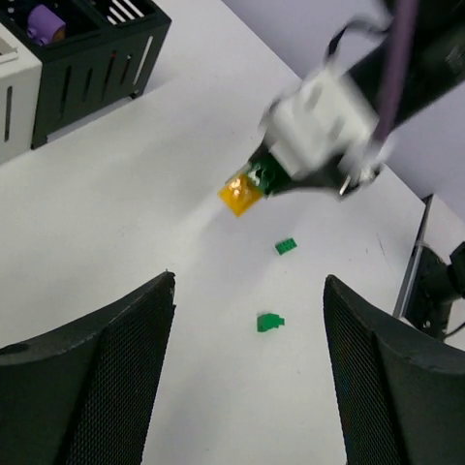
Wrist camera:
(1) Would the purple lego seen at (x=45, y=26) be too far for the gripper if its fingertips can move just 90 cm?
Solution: no
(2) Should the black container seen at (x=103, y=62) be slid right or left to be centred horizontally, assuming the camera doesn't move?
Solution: right
